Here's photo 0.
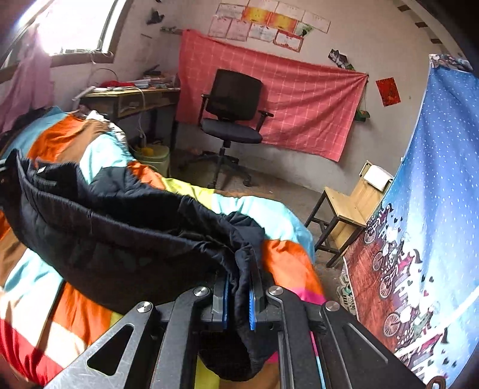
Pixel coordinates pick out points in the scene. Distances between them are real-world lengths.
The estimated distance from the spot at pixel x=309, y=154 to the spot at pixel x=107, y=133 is 182.0 centimetres.
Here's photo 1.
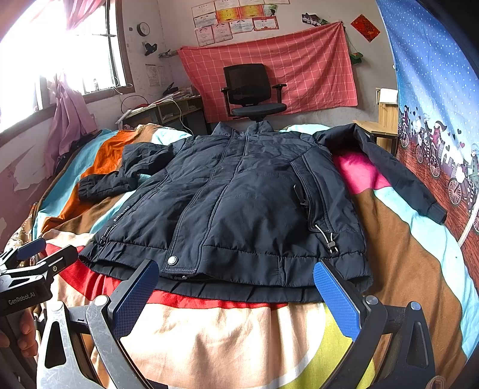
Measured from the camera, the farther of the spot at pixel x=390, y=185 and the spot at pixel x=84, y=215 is the spot at pixel x=84, y=215.
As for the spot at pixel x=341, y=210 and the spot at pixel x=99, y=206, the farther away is the spot at pixel x=99, y=206.
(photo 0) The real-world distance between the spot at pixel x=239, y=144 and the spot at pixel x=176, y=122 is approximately 73.1 centimetres.
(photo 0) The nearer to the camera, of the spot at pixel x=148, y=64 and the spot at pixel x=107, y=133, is the spot at pixel x=107, y=133.
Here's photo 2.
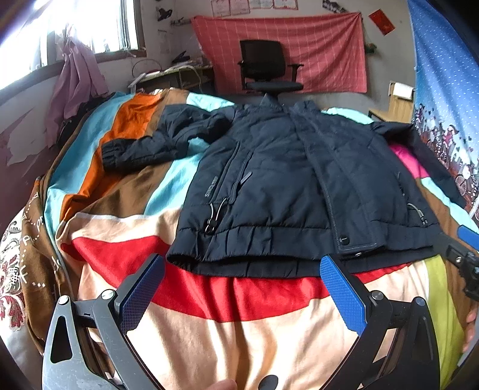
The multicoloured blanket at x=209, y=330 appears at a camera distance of 15.1 centimetres.
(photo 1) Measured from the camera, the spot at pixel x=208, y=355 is 14.6 centimetres away.
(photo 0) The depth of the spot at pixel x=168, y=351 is 4.2 centimetres.
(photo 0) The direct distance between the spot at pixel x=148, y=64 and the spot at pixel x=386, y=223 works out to 219.7 centimetres.
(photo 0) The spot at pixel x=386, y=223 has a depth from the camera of 72.1 centimetres.
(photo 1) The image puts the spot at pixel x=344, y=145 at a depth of 41.5 centimetres.
